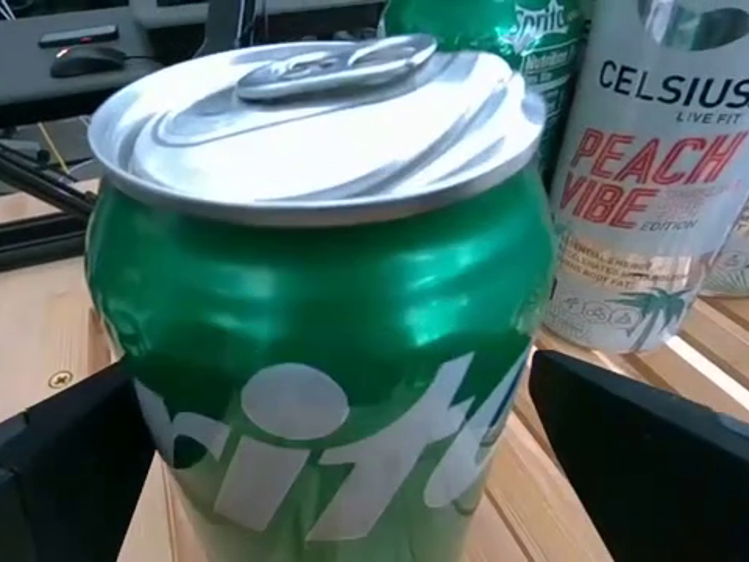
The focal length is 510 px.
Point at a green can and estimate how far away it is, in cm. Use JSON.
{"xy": [320, 255], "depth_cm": 6.3}
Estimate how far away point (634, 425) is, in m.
0.077
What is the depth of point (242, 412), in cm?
6.8
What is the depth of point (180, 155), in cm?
7.1
